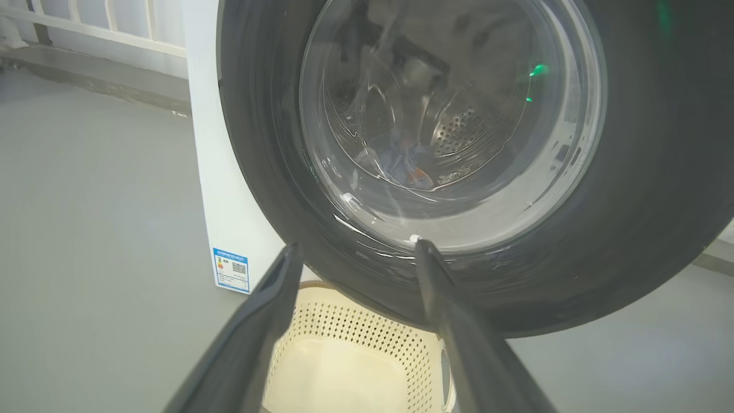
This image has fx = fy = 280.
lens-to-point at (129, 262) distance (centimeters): 57
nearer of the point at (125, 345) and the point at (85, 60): point at (125, 345)
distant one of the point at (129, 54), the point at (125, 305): point at (129, 54)
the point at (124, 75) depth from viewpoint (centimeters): 109
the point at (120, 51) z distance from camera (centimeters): 112
